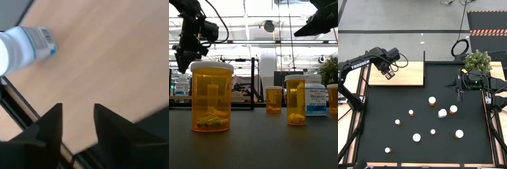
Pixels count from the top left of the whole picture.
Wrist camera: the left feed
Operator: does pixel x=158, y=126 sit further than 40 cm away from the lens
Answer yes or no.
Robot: no
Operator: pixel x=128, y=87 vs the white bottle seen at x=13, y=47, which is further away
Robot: pixel x=128, y=87
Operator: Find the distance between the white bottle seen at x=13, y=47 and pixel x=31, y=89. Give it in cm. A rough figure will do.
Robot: 10 cm
